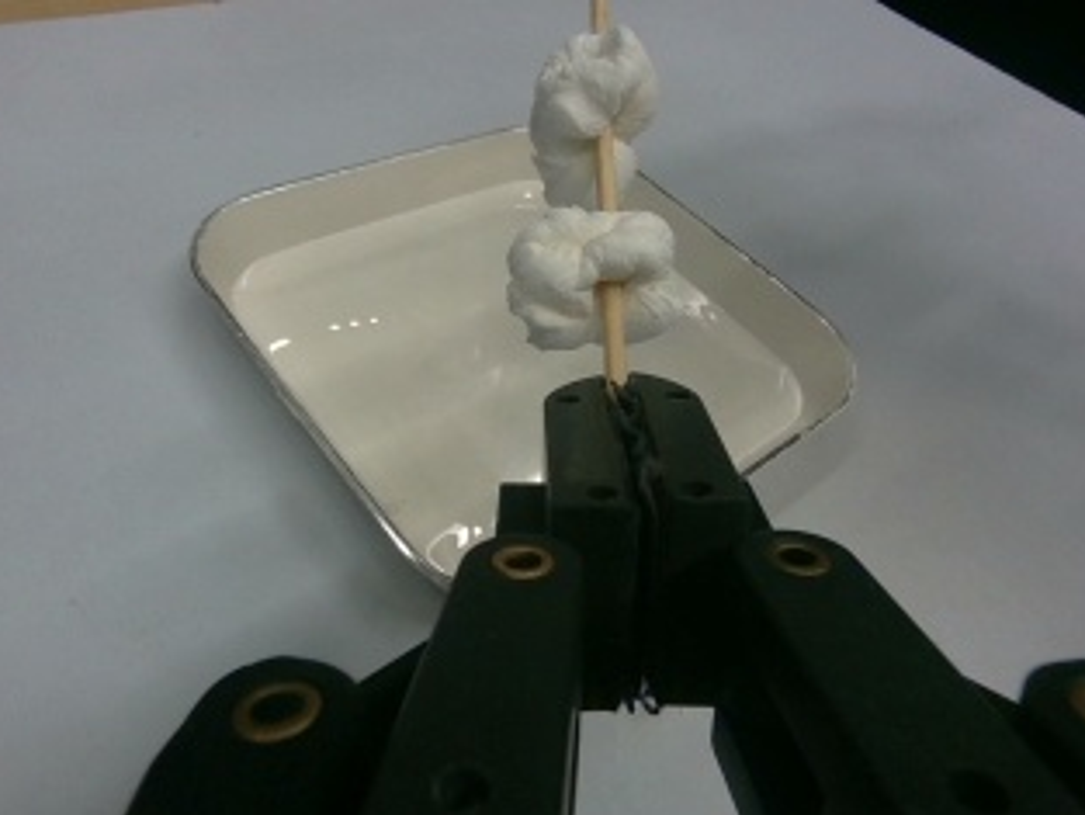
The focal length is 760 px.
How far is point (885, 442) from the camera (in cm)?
22.9
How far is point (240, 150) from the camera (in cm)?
26.2
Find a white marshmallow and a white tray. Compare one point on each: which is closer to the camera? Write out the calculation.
White marshmallow: pixel (597, 78), depth ≈ 13.7 cm
White tray: pixel (348, 261), depth ≈ 23.3 cm
Compare the depths: 13.7 < 23.3
Closer to the camera: white marshmallow
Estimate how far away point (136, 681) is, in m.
0.147
